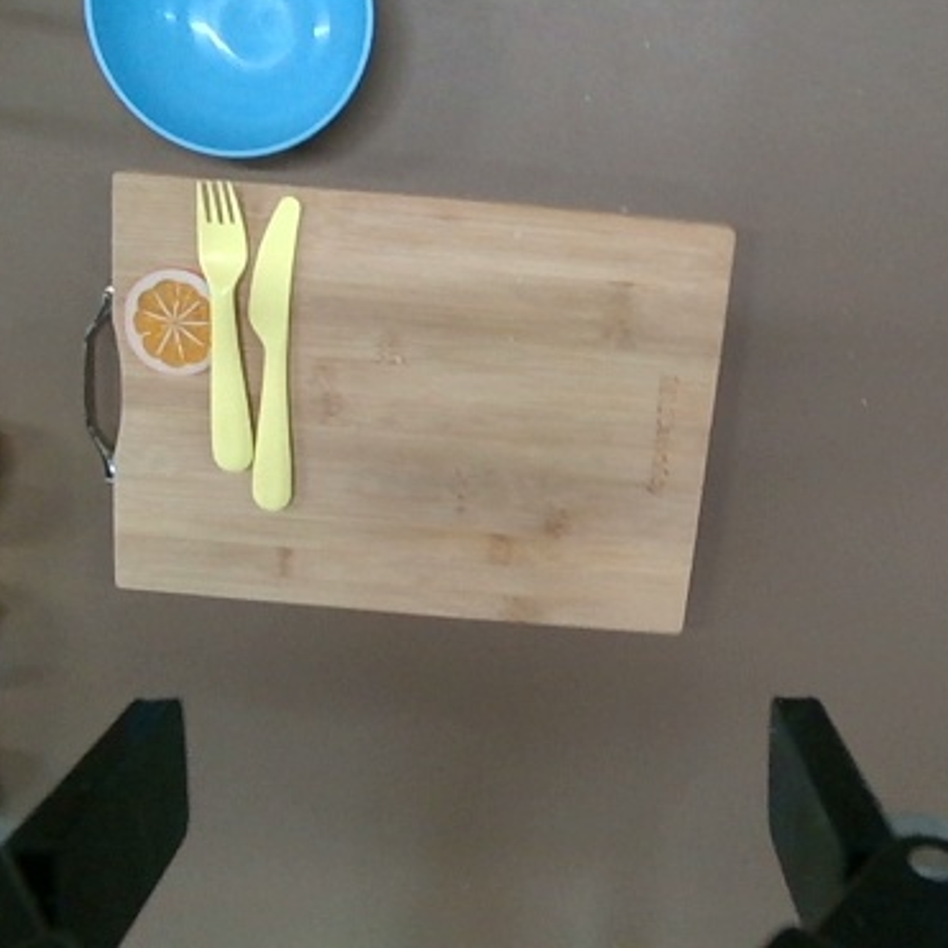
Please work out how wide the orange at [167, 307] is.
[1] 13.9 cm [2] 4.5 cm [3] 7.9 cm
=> 2
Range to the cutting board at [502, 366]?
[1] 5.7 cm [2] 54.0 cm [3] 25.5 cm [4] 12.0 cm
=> 2
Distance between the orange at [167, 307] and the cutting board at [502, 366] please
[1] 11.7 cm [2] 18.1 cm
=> 2
